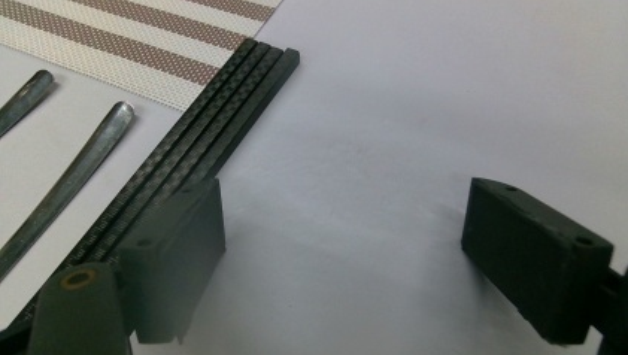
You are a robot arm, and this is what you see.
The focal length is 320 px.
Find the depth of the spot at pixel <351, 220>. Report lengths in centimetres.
10.8
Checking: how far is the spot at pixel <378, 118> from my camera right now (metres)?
0.127
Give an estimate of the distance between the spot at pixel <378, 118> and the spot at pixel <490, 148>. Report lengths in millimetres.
43
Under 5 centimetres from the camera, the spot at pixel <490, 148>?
No.
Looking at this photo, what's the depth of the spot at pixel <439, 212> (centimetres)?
10.9
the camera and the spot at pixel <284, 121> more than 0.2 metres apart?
No.
